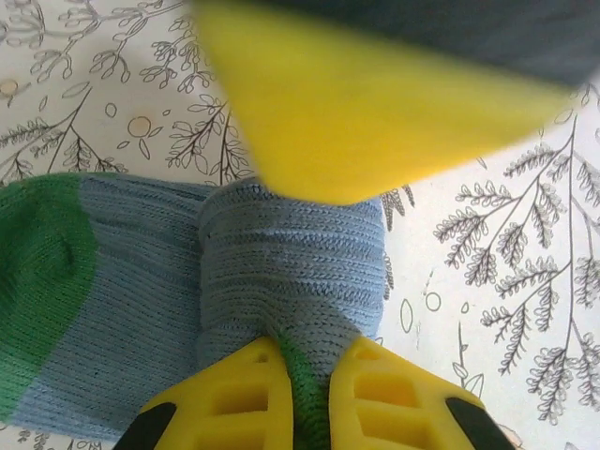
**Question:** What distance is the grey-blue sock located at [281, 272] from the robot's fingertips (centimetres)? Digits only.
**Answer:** 2.7

